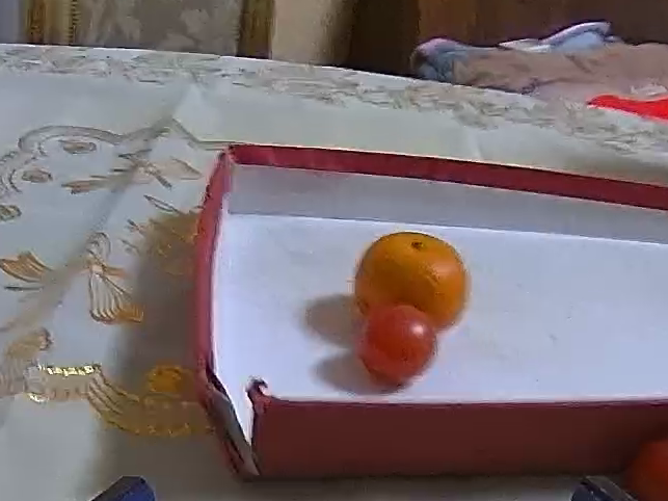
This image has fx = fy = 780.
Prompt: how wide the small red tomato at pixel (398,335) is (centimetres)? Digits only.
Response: 2.5

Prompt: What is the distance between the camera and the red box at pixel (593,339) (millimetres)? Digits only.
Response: 316

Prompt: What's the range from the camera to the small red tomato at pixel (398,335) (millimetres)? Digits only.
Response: 258

